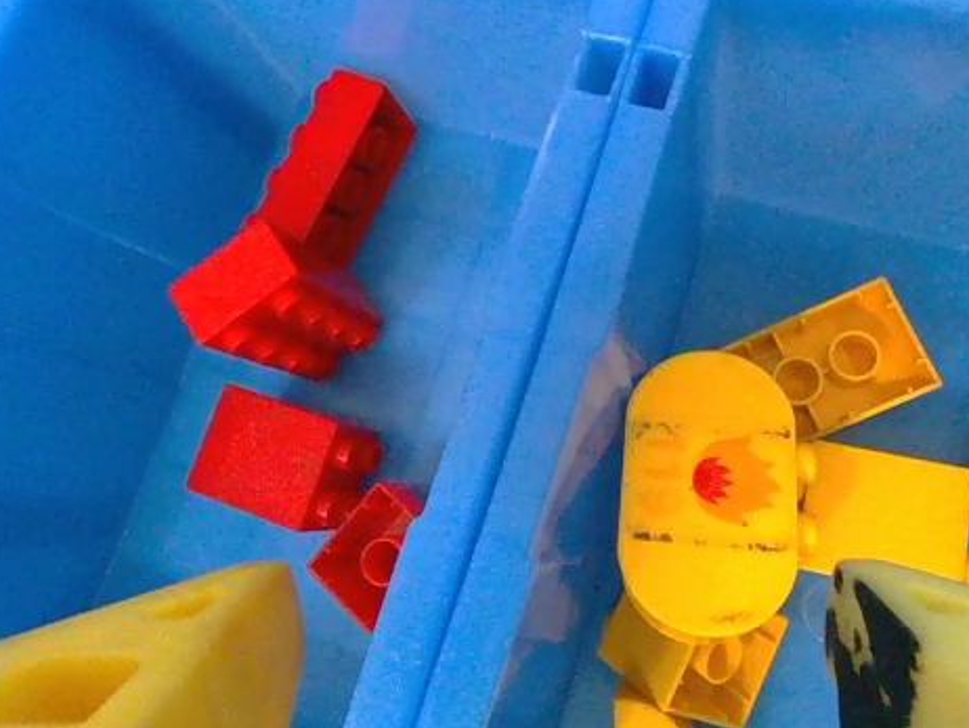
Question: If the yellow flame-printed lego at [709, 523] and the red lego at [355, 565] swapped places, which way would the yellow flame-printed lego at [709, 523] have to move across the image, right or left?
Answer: left

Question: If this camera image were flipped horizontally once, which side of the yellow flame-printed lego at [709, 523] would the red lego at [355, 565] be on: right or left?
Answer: right

